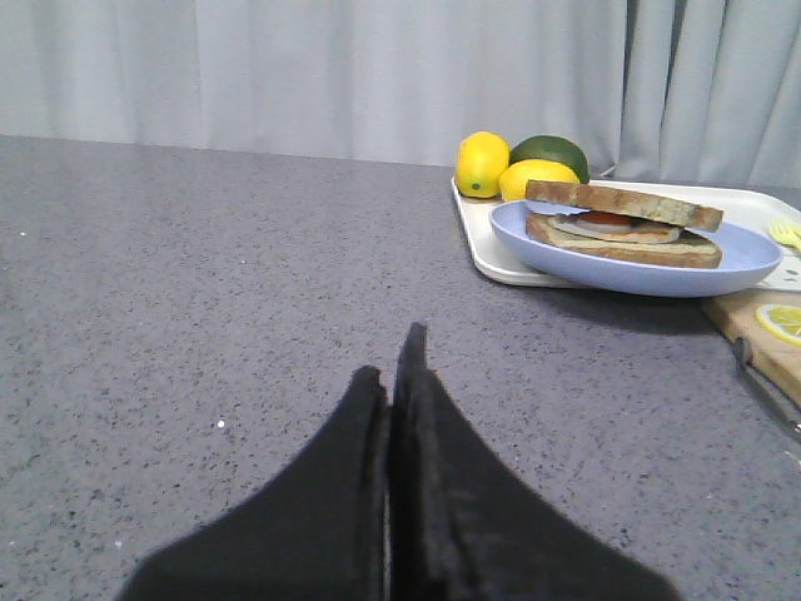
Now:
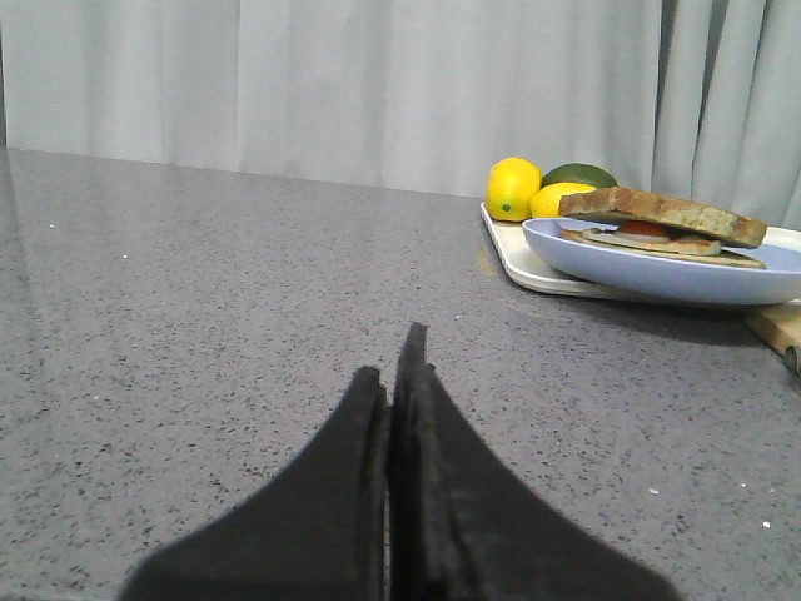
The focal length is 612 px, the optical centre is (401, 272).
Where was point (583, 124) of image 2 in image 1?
[552, 90]
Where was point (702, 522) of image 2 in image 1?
[644, 535]
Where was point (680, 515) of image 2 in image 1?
[624, 529]
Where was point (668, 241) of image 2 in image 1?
[628, 230]
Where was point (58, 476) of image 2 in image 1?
[55, 531]
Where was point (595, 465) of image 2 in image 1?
[550, 479]
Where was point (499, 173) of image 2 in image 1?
[469, 150]
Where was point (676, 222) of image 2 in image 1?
[635, 214]
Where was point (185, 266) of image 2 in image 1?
[160, 275]
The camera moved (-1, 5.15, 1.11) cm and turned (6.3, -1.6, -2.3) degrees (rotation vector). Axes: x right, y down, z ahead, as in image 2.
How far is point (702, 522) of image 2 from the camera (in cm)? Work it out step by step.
Match in image 1: (644, 535)
Lens distortion: small
Without the rotation = (644, 535) rotated by (-6.3, 1.6, 2.3) degrees = (666, 634)
Shift in y = 634 - 522 = 112 px
Pixels from centre = 634 - 272 = 362 px
Depth = (focal length · move down - pixels from centre · move ahead) / shift = (612 · 5.15 - 362 · 1.11) / 112 = (3151.8 - 401.82) / 112 = 2749.98 / 112 = 24.6 cm
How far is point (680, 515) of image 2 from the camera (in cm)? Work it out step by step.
Match in image 1: (624, 529)
Lens distortion: small
Without the rotation = (624, 529) rotated by (-6.3, 1.6, 2.3) degrees = (644, 626)
Shift in y = 626 - 515 = 111 px
Pixels from centre = 626 - 272 = 354 px
Depth = (focal length · move down - pixels from centre · move ahead) / shift = (612 · 5.15 - 354 · 1.11) / 111 = (3151.8 - 392.94) / 111 = 2758.86 / 111 = 24.9 cm
